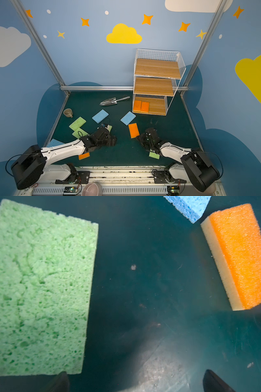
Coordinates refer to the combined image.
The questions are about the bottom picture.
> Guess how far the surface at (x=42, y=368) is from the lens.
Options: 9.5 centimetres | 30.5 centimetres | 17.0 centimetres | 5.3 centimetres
9.5 centimetres
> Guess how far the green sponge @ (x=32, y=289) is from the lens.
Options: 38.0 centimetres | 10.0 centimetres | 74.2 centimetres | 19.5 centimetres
10.0 centimetres
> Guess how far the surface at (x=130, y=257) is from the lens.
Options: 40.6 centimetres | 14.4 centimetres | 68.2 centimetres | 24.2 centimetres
14.4 centimetres
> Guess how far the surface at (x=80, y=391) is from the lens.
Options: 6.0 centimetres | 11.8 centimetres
11.8 centimetres
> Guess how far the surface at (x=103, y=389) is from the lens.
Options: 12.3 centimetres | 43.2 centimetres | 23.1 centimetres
12.3 centimetres
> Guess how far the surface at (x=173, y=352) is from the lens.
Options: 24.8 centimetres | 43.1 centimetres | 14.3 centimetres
14.3 centimetres
